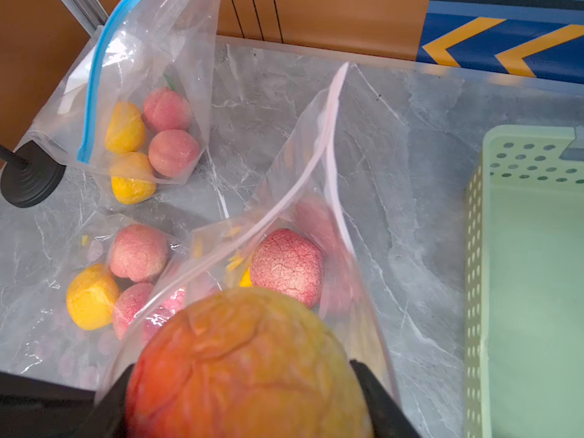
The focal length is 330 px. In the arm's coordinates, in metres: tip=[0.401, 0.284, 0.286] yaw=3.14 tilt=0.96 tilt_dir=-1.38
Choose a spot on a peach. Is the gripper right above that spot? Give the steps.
Peach: at (246, 380)
Spot straight below the gripper: (250, 382)
Gap right in the picture ≈ 0.008 m
Gap up in the picture ≈ 0.001 m
Picture right, in the arm's axes = (cos(yaw), sin(yaw)) = (cos(3.14), sin(3.14)) = (-1.000, 0.002)
Picture up, in the arm's axes = (-sin(yaw), cos(yaw)) = (-0.002, -1.000)
Move = gap right * picture right + gap up * picture up = 0.008 * (-1.000, 0.002) + 0.001 * (-0.002, -1.000) = (-0.008, -0.001) m
Target = tip + move = (0.401, 0.284) + (-0.008, -0.001) = (0.393, 0.283) m
Length of the move = sqrt((-0.008)^2 + (-0.001)^2) = 0.008 m
Lined up (within 0.02 m)? 0.008 < 0.02, so yes
